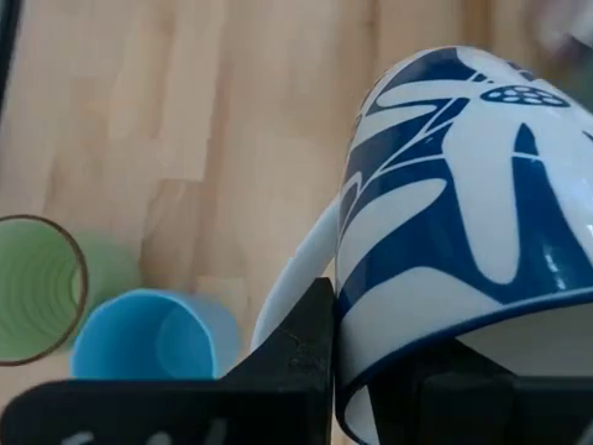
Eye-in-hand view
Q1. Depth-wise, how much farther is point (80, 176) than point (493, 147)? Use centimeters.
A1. 28.2 cm

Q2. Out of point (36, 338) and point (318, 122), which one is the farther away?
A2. point (318, 122)

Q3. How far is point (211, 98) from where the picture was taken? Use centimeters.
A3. 35.8 cm

